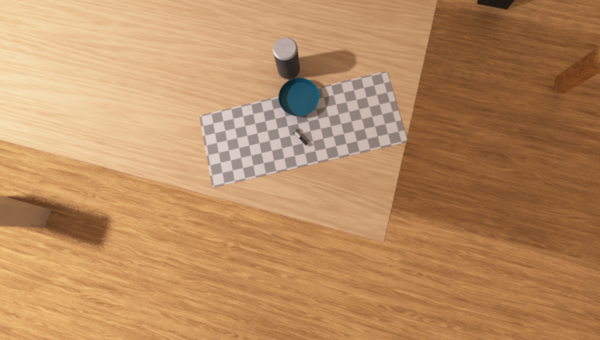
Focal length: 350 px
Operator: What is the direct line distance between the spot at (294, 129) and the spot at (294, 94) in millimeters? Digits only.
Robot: 112
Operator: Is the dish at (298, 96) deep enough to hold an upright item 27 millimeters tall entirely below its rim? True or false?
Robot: false
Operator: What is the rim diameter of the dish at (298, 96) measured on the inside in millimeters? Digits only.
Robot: 114
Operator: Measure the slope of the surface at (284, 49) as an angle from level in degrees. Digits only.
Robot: 0
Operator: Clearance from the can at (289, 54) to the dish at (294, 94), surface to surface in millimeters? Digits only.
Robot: 9
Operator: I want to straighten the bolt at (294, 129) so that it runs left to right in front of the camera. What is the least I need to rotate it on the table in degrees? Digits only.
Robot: 48
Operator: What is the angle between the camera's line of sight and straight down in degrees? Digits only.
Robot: 11
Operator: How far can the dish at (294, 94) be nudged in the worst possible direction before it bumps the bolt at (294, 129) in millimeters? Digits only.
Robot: 33
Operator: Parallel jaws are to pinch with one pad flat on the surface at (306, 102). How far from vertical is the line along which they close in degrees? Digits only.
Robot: 0
